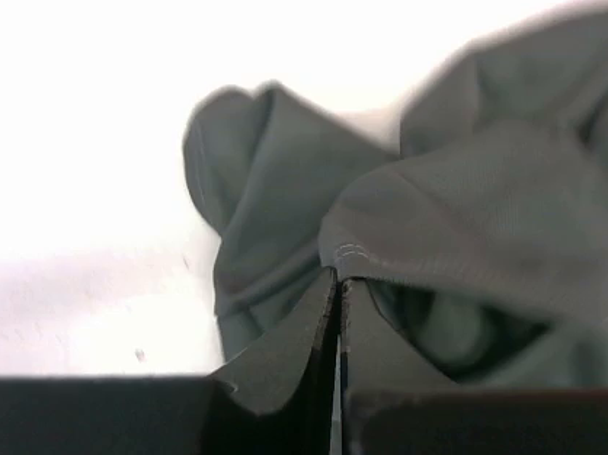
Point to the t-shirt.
(518, 212)
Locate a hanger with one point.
I don't see a hanger.
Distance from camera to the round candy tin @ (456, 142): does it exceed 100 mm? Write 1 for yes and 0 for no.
I can't spot any round candy tin.
